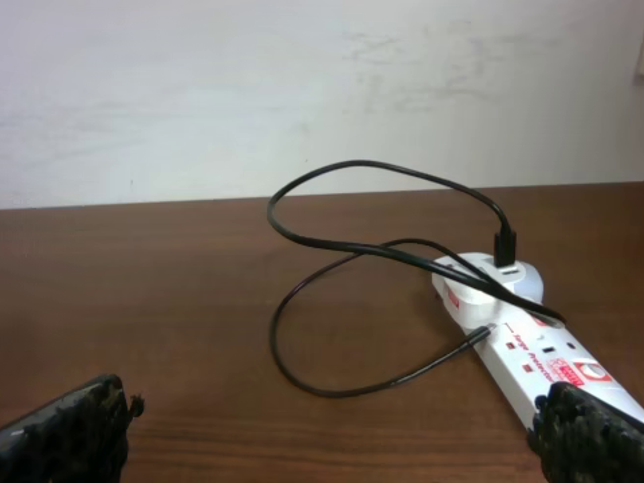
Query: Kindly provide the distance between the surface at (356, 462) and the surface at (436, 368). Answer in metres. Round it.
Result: It comes to 0.10m.
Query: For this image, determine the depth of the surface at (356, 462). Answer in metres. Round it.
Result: Close to 0.26m.
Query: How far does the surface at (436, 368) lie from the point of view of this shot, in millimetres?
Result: Close to 323mm.
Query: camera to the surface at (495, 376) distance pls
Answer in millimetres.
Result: Around 303mm.
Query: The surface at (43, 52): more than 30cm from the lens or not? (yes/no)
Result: Yes
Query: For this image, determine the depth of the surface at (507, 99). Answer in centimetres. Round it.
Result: That's 54cm.
